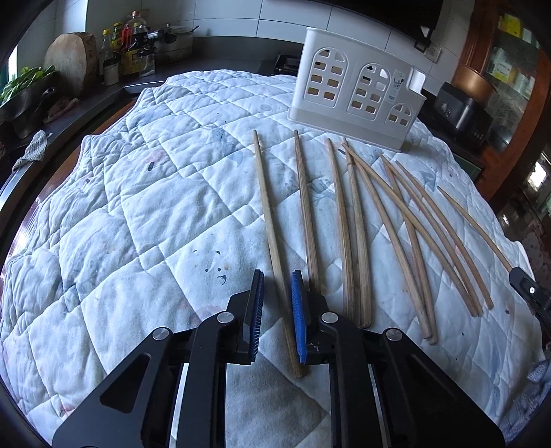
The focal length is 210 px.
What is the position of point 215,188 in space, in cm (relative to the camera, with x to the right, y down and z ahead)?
(-5.3, -2.9, 17.2)

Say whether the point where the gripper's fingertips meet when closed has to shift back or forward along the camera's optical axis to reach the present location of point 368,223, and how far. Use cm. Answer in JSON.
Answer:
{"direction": "forward", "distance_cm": 4.4}

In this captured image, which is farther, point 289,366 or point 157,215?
point 157,215

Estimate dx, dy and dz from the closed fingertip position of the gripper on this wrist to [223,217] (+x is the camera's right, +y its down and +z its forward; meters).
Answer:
(-0.040, -0.038, 0.023)

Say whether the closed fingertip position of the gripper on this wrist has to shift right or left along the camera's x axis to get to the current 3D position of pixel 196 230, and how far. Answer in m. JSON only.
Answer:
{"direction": "left", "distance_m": 0.058}

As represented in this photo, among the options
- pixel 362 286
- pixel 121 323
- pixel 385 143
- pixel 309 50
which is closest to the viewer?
pixel 121 323

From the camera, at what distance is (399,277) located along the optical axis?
14.2 cm

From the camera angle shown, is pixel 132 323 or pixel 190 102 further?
pixel 190 102

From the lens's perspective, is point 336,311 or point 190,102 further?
point 190,102

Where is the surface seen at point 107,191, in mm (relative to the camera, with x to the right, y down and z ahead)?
(-162, -29, 151)

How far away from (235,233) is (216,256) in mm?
22

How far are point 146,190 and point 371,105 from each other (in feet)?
0.942

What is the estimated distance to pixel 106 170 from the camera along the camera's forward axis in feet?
0.549

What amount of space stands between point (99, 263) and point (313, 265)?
0.152m

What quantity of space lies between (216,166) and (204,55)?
1.002 metres

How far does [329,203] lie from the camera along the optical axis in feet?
0.591

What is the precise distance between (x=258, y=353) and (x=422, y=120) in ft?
3.071

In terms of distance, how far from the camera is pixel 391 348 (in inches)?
2.19

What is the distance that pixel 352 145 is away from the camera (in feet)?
0.864

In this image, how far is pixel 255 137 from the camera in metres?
0.228

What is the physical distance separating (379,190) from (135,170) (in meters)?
0.254

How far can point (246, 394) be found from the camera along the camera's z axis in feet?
0.273

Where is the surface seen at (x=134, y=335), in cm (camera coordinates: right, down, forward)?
(-8.2, 6.5, 8.8)

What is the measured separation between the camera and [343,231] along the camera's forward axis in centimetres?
15.7

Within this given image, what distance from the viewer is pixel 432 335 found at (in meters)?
0.112

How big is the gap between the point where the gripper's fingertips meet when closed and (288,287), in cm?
0.9

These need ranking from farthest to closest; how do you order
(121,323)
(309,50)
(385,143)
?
(385,143), (309,50), (121,323)
